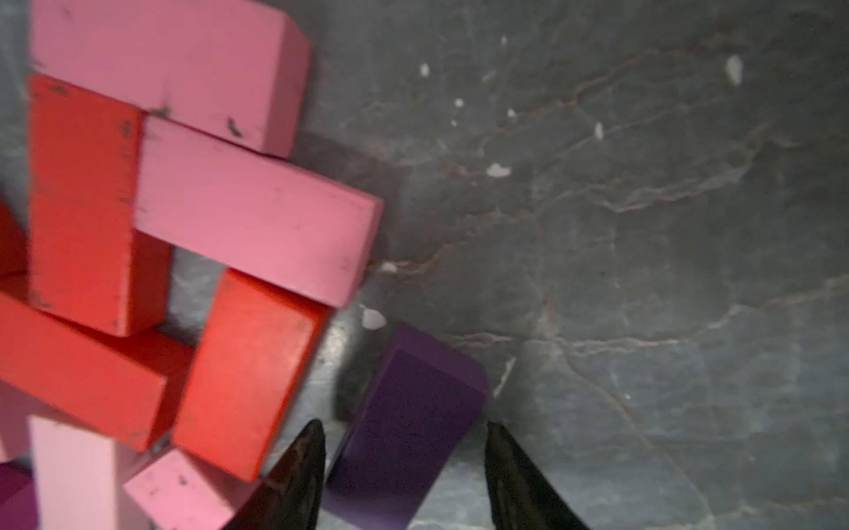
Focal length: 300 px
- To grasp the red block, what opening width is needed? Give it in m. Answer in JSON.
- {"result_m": 0.031}
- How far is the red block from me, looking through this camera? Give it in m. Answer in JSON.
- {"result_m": 0.086}
